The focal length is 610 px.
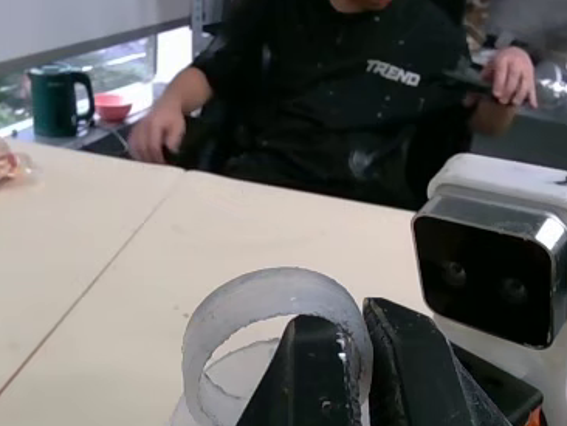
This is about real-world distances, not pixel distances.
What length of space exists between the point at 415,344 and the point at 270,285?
0.090 ft

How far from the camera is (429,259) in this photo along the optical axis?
17.2 cm

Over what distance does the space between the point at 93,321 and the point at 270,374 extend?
40.1 centimetres

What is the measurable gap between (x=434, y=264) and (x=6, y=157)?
1.884 feet

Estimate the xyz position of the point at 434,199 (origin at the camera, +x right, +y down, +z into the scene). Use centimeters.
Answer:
(4.1, -0.4, 16.9)

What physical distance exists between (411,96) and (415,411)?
45.00 inches

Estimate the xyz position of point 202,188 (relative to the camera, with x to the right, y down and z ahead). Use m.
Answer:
(-0.092, -0.027, 0.701)

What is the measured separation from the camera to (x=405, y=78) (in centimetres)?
116.1

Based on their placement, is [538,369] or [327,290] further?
[538,369]

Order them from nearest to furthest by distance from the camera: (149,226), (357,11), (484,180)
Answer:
(484,180)
(149,226)
(357,11)

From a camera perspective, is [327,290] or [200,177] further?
[200,177]

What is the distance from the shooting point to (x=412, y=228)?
6.74 inches

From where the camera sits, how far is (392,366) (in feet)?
0.250

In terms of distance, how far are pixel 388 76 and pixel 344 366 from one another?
1.138 m

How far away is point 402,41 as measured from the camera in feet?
3.807

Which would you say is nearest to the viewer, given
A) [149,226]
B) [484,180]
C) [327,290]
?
[327,290]

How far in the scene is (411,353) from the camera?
0.078 metres

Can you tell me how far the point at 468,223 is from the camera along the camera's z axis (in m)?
0.156

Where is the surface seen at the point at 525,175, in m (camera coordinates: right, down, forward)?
(0.063, -0.010, 0.160)

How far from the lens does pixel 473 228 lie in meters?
0.155

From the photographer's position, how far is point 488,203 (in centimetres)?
16.0

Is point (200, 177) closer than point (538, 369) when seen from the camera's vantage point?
No
